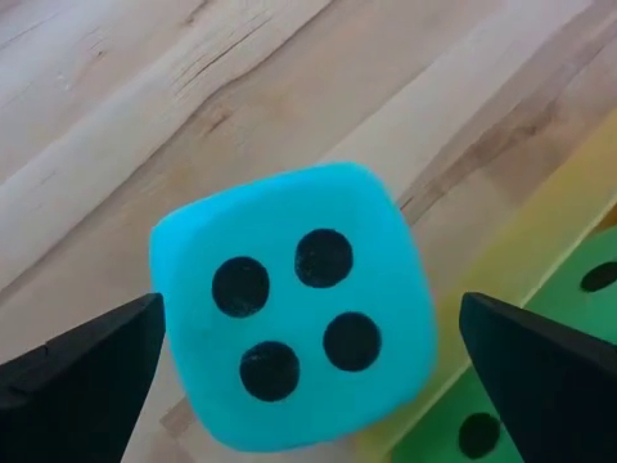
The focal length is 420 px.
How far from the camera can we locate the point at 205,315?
0.114m

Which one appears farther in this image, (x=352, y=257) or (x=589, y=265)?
(x=589, y=265)

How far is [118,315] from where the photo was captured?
8.6 cm

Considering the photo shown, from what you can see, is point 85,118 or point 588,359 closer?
point 588,359

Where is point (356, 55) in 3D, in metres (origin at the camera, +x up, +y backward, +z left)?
(0.086, -0.207, -0.023)

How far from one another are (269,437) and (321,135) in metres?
0.137

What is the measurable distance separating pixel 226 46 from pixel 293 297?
0.139 metres

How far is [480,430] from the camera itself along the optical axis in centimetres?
15.3

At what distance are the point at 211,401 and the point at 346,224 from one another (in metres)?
0.062

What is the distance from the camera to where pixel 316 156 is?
202mm

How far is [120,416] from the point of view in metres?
0.080

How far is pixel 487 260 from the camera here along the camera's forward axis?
19.9 centimetres

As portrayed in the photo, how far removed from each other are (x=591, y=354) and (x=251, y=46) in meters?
0.183

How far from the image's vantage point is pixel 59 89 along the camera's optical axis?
186 millimetres

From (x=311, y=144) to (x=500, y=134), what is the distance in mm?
96

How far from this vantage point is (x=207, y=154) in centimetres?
19.5

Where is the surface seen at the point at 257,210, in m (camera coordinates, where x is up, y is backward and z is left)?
(0.006, -0.118, 0.015)

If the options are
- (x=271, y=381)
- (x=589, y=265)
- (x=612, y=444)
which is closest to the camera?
(x=612, y=444)

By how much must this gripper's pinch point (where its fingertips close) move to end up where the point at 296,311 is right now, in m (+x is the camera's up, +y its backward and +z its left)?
(-0.002, -0.006, 0.005)

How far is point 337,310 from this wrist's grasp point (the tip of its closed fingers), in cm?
0.9

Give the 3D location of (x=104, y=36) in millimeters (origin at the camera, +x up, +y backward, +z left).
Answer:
(92, -190, 97)

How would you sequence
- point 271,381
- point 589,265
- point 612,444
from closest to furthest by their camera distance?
point 612,444 → point 271,381 → point 589,265

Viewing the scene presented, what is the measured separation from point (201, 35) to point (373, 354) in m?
0.166

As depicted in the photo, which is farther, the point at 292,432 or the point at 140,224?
the point at 140,224

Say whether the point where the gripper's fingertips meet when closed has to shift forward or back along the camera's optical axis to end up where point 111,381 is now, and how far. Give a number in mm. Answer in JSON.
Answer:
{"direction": "back", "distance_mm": 33}

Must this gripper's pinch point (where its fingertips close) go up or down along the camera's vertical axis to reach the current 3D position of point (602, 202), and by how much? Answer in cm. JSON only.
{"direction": "up", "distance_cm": 3.0}

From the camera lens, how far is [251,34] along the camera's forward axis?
7.87 inches
